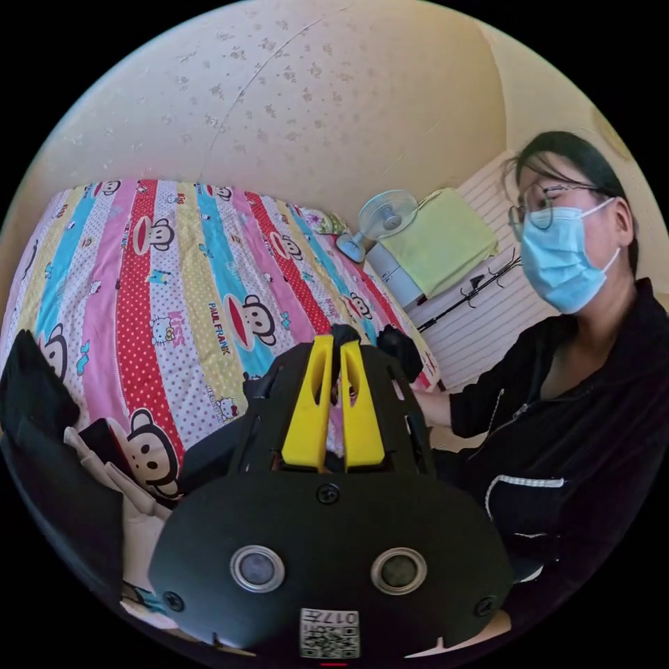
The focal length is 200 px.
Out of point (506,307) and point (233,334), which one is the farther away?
point (506,307)

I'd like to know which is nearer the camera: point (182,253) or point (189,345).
point (189,345)

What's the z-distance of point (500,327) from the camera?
2.29 meters

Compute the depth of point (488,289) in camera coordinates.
2.24 meters

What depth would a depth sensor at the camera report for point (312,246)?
1.30 meters

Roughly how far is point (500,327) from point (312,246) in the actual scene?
2.78 meters

